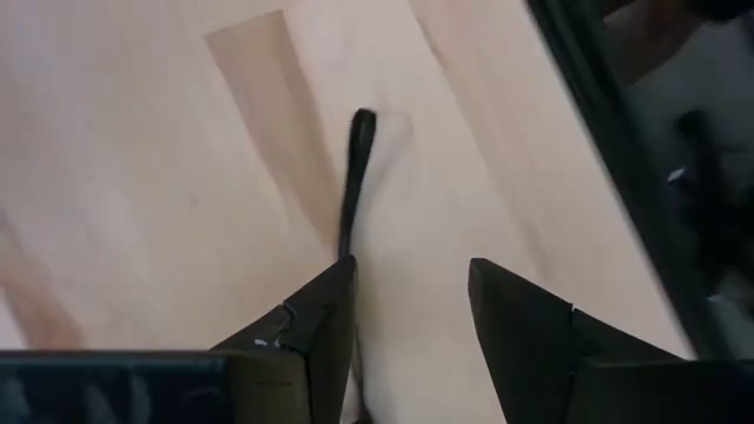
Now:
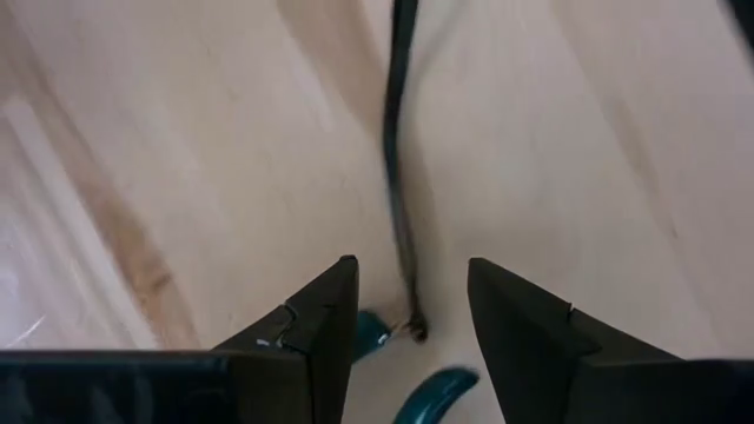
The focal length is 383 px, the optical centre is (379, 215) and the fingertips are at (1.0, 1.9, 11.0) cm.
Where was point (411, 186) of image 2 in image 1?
[361, 287]
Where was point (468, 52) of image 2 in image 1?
[413, 176]
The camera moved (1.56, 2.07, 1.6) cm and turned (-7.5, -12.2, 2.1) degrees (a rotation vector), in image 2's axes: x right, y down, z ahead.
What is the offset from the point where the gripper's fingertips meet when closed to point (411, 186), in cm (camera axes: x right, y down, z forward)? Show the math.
In image 1: (361, 287)
Lens distortion: small
With the camera's turn undone = (361, 287) rotated by (7.5, 12.2, -2.1) degrees = (445, 236)
Disparity in y = 236 - 186 = 50 px
Pixels from centre = 236 - 215 = 21 px
Depth = (focal length × move down - pixels from centre × move ahead) / disparity = (383 × 2.07 - 21 × 1.6) / 50 = (792.81 - 33.6) / 50 = 759.21 / 50 = 15.2 cm
Right of the camera = (x - centre x) × depth / focal length = (411 - 379) × 15.2 / 383 = 1.3 cm
Down from the camera = (y - centre y) × depth / focal length = (186 - 215) × 15.2 / 383 = -1.2 cm
From the fingertips = (right, down, depth) - fingertips = (1.3, -1.2, 15.2) - (1.0, 1.9, 11.0) = (0.3, -3.1, 4.2) cm
Would the fingertips close on that exact spot? no
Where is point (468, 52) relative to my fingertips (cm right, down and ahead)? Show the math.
In image 1: (413, 176)
Lens distortion: small
With the camera's turn undone = (413, 176) rotated by (7.5, 12.2, -2.1) degrees = (497, 118)
Disparity in y = 118 - 52 = 66 px
Pixels from centre = 118 - 215 = -97 px
Depth = (focal length × move down - pixels from centre × move ahead) / disparity = (383 × 2.07 - (-97) × 1.6) / 66 = (792.81 - (-155.2)) / 66 = 948.01 / 66 = 14.4 cm
Right of the camera = (x - centre x) × depth / focal length = (468 - 379) × 14.4 / 383 = 3.3 cm
Down from the camera = (y - centre y) × depth / focal length = (52 - 215) × 14.4 / 383 = -6.1 cm
From the fingertips = (right, down, depth) - fingertips = (3.3, -6.1, 14.4) - (1.0, 1.9, 11.0) = (2.3, -8.0, 3.4) cm
Would the fingertips close on that exact spot? no
